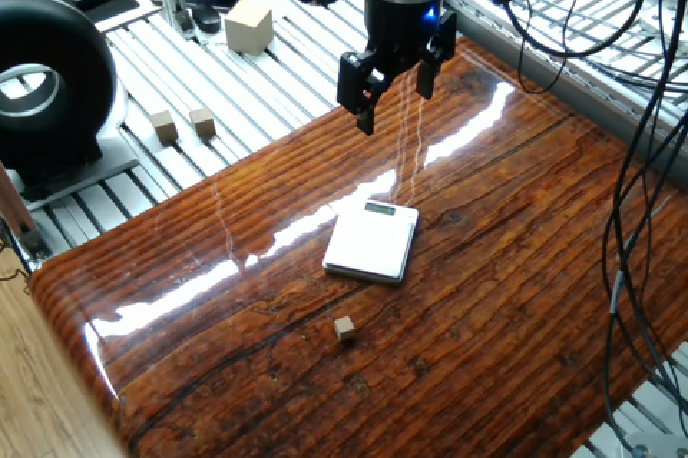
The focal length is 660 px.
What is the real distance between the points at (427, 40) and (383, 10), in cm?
8.8
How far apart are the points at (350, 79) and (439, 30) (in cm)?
12.1
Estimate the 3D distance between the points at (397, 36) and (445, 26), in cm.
9.3
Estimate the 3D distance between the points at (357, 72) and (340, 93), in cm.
4.1
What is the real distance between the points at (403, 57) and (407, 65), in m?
0.03
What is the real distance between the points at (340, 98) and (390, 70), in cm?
5.8
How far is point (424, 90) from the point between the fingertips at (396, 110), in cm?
4.3
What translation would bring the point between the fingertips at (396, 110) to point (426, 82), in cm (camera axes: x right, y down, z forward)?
3.4, -3.2, 0.1
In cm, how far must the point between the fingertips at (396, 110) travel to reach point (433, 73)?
5.7
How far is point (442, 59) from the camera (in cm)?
72.9
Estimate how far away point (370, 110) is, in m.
0.69
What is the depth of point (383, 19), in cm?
61.6
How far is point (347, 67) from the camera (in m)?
0.64
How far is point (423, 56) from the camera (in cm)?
68.5
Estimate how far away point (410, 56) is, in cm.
68.0
